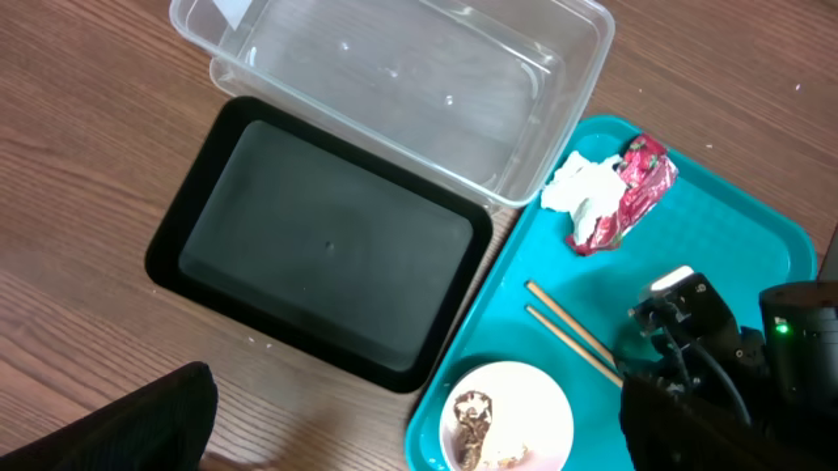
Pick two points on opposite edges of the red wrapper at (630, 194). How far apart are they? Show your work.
True size ≈ 12.9 cm
Edge pixels: (591, 254), (663, 146)
Size in the image = √((663 - 591)² + (254 - 146)²) = 130 px
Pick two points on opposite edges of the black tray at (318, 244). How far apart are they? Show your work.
True size ≈ 28.0 cm
Edge pixels: (185, 181), (456, 309)
Size in the image = √((456 - 185)² + (309 - 181)²) = 300 px
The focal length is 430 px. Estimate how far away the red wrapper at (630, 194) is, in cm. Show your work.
Distance = focal length · true size / size in the image = 430 · 12.9 / 130 = 42.7 cm
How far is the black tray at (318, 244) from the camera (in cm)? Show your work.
Distance = focal length · true size / size in the image = 430 · 28.0 / 300 = 40.1 cm
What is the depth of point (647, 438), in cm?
8.5
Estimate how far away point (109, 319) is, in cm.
39.4
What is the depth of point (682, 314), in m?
0.316
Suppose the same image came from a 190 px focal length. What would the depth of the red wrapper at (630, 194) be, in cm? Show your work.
Distance = focal length · true size / size in the image = 190 · 12.9 / 130 = 18.9 cm
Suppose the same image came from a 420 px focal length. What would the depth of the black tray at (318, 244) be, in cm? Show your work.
Distance = focal length · true size / size in the image = 420 · 28.0 / 300 = 39.2 cm
